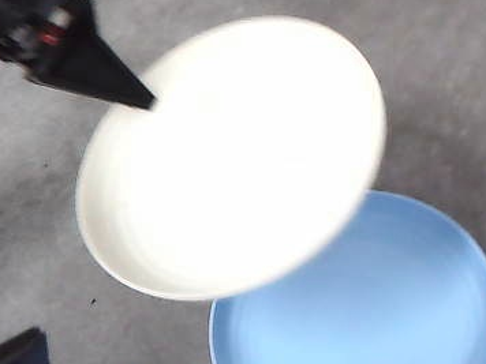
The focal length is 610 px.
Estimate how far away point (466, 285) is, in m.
0.43
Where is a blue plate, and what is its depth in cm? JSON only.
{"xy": [351, 360], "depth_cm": 42.3}
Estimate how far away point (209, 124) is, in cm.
40.6
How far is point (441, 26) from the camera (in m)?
0.60
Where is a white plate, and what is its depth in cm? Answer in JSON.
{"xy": [215, 190], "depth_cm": 38.8}
